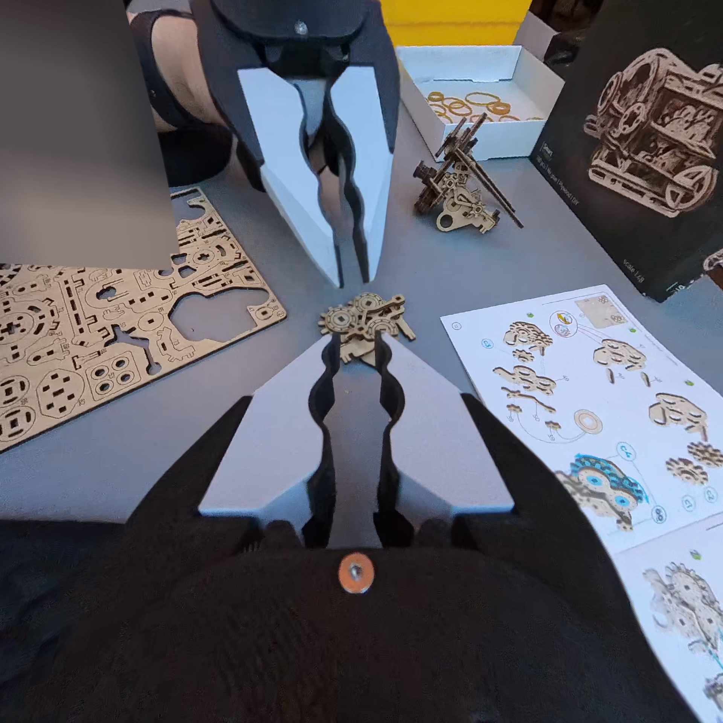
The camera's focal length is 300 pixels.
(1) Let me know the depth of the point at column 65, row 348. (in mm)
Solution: 183 millimeters
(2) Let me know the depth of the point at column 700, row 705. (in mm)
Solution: 122 millimeters
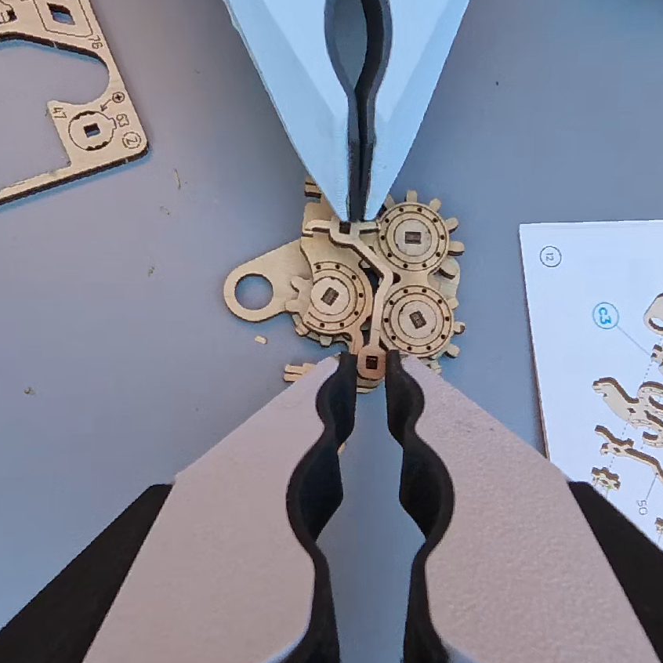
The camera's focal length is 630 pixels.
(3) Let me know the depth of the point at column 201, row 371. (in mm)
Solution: 171 millimeters
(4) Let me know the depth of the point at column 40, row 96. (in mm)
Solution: 189 millimeters
